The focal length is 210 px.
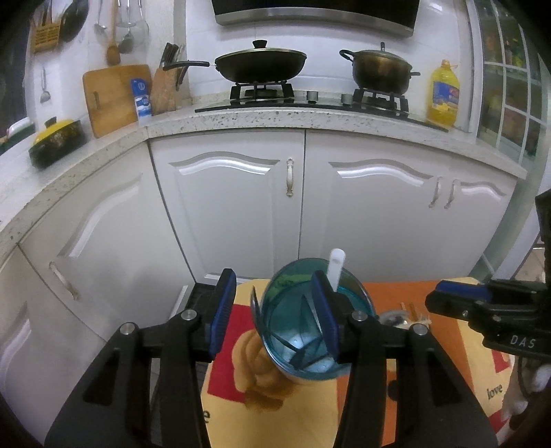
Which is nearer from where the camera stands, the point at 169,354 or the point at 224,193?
the point at 169,354

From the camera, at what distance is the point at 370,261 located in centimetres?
70.7

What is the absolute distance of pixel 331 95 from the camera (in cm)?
86.7

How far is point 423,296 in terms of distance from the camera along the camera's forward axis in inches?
12.79

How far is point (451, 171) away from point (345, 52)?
1.739 ft

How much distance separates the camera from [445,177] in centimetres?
47.1

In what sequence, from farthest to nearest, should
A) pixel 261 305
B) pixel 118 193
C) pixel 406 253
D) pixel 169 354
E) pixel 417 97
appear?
1. pixel 417 97
2. pixel 406 253
3. pixel 118 193
4. pixel 261 305
5. pixel 169 354

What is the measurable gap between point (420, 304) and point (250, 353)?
318mm

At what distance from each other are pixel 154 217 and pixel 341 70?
102.1 cm

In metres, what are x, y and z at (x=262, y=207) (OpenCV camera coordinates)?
(-0.029, -0.055, 0.624)

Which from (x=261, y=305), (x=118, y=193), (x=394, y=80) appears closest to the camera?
(x=261, y=305)

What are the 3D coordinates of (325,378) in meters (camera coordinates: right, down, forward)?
(0.048, 0.137, 0.151)

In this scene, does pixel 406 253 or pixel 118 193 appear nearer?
pixel 118 193

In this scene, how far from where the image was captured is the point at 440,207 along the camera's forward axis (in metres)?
0.531

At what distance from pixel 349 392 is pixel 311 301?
199 millimetres

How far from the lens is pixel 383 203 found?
56.1 cm

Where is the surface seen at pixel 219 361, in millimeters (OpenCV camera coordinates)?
(-79, 200, 261)

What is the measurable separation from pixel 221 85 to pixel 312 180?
0.771m

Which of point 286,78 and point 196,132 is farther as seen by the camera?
point 286,78

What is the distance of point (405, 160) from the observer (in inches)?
18.53

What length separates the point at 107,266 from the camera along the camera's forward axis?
40.3 cm

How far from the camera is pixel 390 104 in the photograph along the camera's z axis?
0.595m

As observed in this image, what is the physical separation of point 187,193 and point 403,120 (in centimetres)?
66.5
